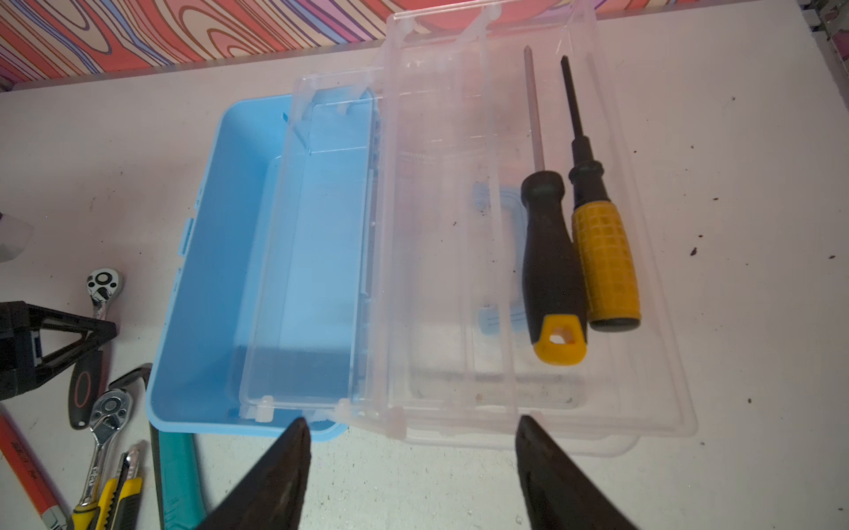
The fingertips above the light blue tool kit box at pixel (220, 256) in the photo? No
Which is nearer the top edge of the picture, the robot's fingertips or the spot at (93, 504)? The robot's fingertips
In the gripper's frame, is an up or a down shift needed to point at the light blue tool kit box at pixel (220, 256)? Down
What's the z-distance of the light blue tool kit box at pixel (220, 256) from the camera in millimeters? Roughly 272 millimetres
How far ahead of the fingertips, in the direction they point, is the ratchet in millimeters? Roughly 233 millimetres
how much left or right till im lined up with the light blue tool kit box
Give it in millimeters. 168 millimetres to the left
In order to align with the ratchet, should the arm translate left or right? Left
